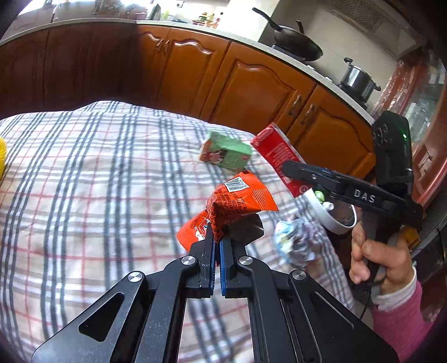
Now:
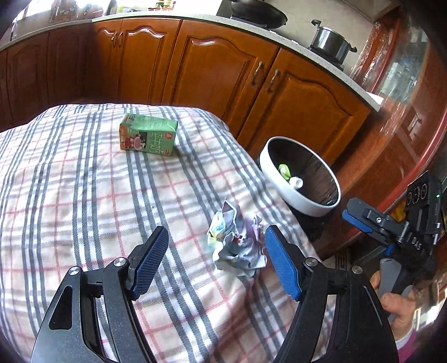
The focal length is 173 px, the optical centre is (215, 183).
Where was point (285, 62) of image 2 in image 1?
[319, 98]
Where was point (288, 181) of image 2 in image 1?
[322, 204]
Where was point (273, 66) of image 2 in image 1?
[309, 100]
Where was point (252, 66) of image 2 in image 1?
[291, 98]
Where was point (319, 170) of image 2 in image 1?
hidden
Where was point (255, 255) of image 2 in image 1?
[307, 251]
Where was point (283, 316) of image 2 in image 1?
hidden
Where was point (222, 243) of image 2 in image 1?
[289, 242]
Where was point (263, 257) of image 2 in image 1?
[312, 253]
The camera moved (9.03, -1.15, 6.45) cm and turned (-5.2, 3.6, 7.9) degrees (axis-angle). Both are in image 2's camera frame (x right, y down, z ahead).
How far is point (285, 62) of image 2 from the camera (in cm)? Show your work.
In image 1: (319, 98)
Lens distortion: too large to triangulate
Estimated depth ≈ 50.2 cm
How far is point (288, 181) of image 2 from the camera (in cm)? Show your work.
In image 1: (322, 204)
Lens distortion: too large to triangulate
Estimated depth ≈ 27.5 cm
